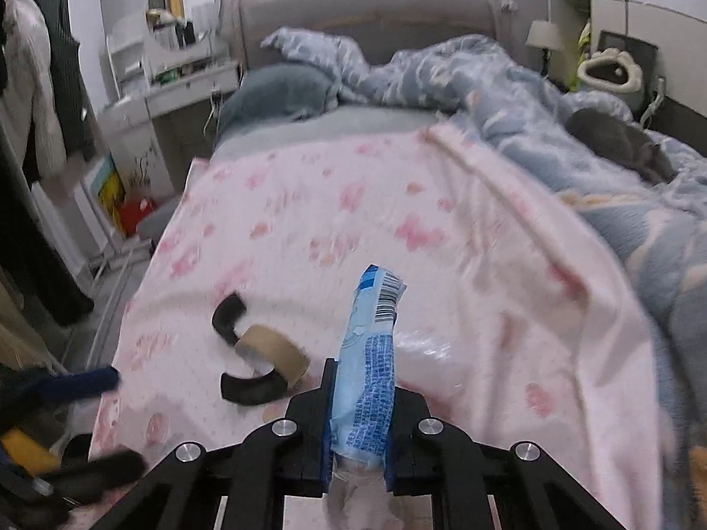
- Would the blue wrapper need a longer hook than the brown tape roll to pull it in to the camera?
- No
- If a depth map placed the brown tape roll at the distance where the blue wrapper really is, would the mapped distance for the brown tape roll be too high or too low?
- Too low
